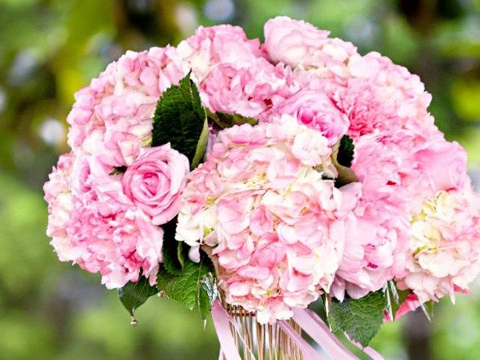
Before the grasp: does the pink hydrangea bloom at pixel (267, 216) fit within a 0.73 feet grip aperture? (yes/no)
Yes
depth of the pink hydrangea bloom at pixel (267, 216)
[feet]
4 feet
